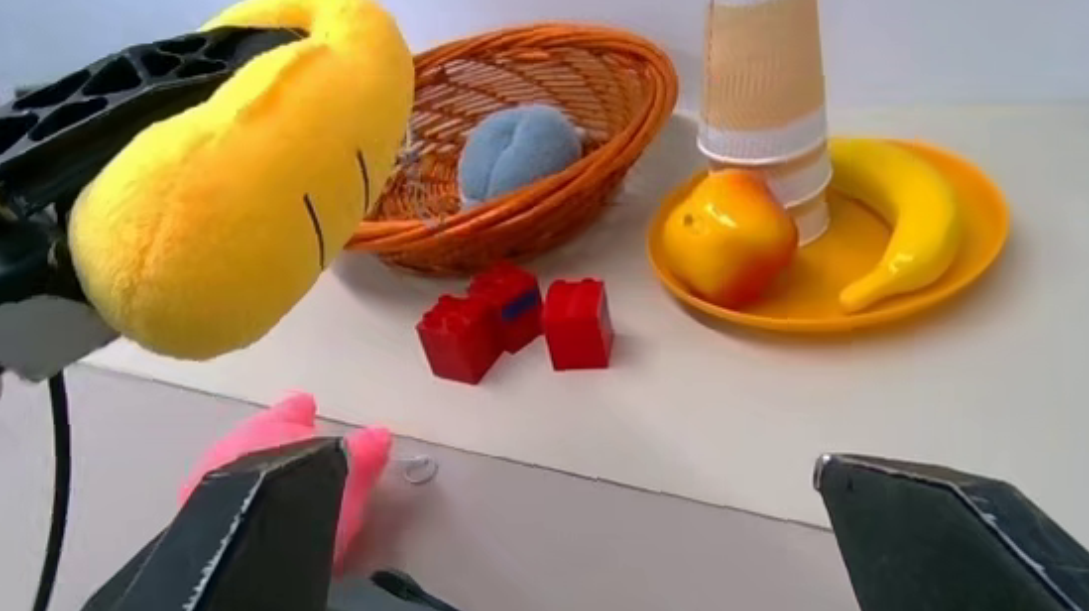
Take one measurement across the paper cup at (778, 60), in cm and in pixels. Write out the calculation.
Actual span ≈ 5.8 cm
Opposite edges: (705, 60), (822, 60)
Apparent span = 822 − 705 = 117 px
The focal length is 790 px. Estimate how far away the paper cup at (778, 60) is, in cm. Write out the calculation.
Depth = focal length × actual span / apparent span = 790 × 5.8 / 117 = 39.2 cm
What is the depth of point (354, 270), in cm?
55.2
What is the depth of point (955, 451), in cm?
33.2
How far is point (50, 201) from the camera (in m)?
0.150
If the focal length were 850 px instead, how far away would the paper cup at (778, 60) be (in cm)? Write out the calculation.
Depth = focal length × actual span / apparent span = 850 × 5.8 / 117 = 42.1 cm
